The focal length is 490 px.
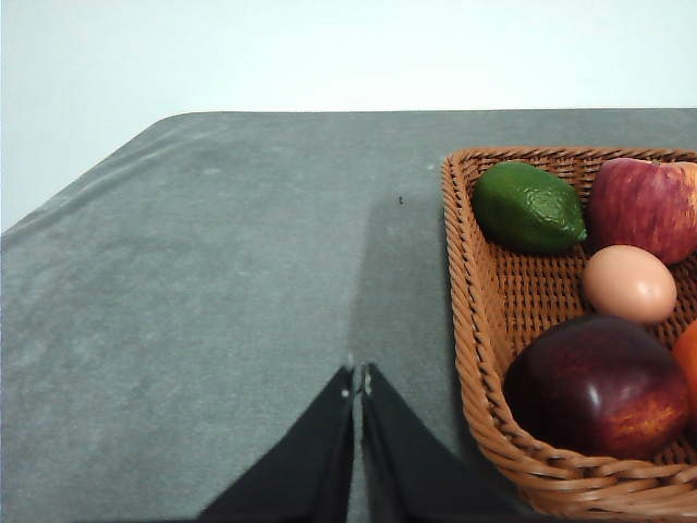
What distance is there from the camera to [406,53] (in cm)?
66.9

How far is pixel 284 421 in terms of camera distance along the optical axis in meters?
0.26

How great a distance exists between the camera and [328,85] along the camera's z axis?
2.302 feet

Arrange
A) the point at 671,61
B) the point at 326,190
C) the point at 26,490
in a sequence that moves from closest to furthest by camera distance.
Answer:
the point at 26,490, the point at 326,190, the point at 671,61

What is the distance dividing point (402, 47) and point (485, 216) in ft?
1.30

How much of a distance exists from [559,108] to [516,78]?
0.08 metres

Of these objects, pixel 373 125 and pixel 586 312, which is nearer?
pixel 586 312

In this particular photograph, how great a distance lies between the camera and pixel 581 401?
0.611 ft

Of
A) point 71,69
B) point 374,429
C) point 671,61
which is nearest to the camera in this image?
point 374,429

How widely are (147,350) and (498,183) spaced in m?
0.26

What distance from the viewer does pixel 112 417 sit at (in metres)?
0.27

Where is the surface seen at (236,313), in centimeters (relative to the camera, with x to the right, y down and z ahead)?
(-8.6, 3.6, 33.7)

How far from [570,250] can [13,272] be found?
42.6 cm

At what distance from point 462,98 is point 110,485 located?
62.3cm

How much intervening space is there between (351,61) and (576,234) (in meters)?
0.46

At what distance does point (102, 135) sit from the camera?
78.4 centimetres

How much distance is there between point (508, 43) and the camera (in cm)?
64.9

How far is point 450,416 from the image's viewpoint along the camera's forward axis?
0.26m

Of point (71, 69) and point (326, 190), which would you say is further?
point (71, 69)

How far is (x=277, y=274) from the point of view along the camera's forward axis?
1.230 ft

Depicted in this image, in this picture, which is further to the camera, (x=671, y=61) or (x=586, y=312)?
(x=671, y=61)

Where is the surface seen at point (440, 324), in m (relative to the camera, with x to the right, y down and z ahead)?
(0.050, 0.041, 0.319)

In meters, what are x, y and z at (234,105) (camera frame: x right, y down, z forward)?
(-0.188, -0.229, 0.731)
